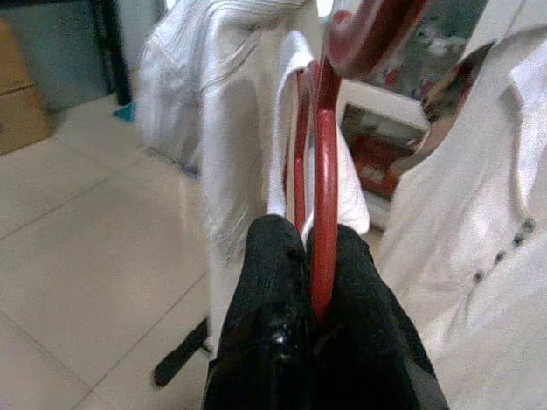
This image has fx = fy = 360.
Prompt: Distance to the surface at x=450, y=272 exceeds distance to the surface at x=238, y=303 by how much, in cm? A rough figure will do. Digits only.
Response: 34

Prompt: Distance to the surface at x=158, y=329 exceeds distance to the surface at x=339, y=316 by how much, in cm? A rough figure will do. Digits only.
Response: 83

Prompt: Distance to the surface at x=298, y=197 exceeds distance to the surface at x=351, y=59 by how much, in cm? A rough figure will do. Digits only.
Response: 7

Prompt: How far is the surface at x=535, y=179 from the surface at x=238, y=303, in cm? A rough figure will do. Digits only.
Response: 36

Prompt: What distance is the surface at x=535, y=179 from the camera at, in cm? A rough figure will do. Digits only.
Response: 32

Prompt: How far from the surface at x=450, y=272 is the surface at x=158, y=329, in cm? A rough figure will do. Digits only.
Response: 73

